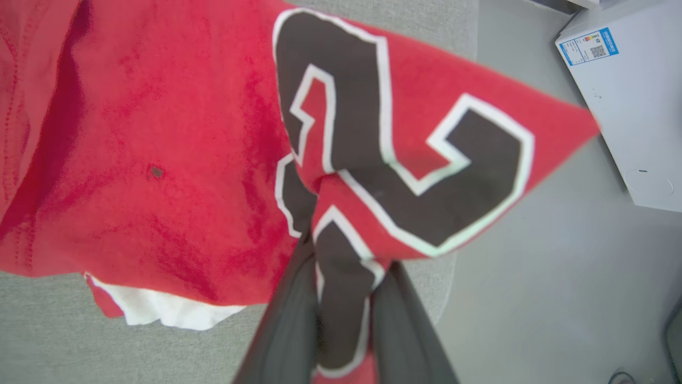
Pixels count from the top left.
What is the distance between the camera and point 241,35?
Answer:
I'd estimate 138 millimeters.
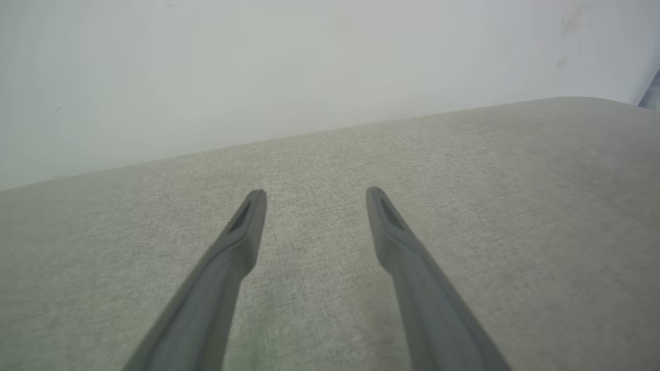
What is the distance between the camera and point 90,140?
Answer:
I'd estimate 407 millimeters.
